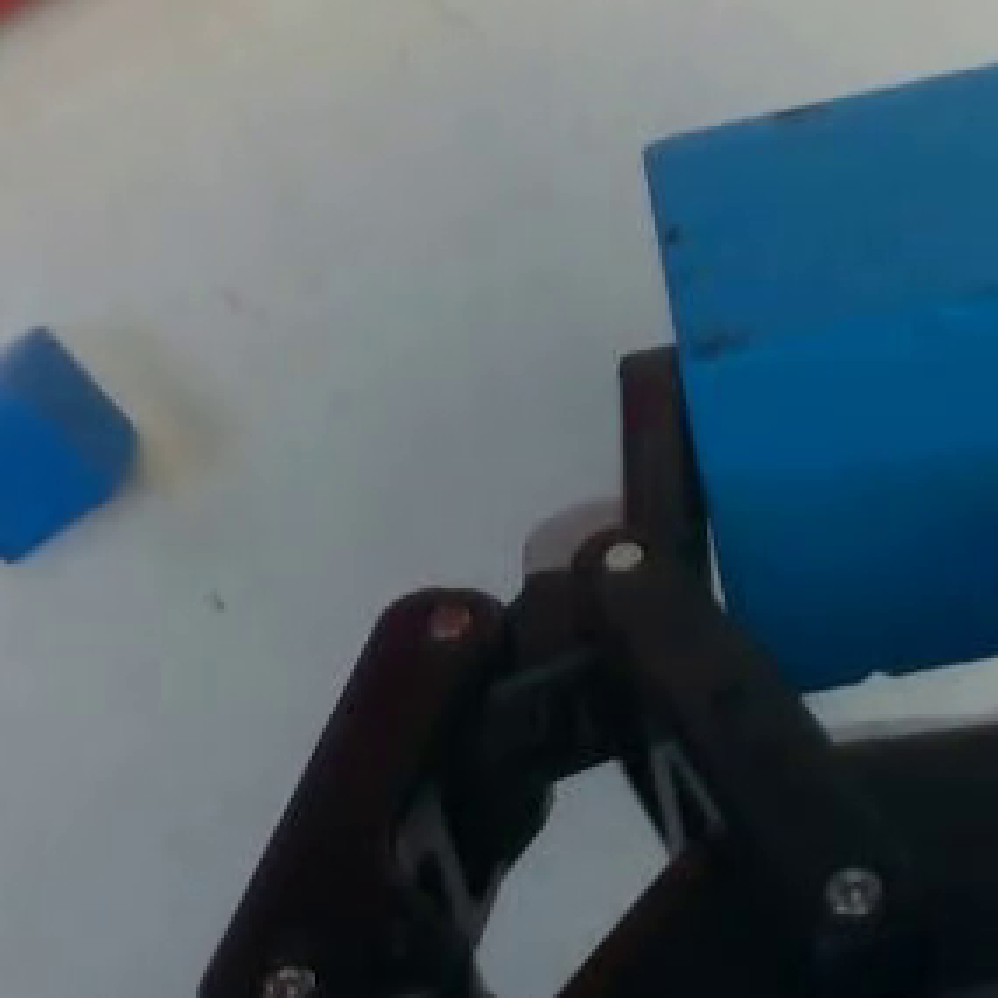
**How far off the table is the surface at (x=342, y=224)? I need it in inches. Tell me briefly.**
It's 0.0 inches up.

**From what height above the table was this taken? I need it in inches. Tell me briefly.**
It's 15.9 inches up.

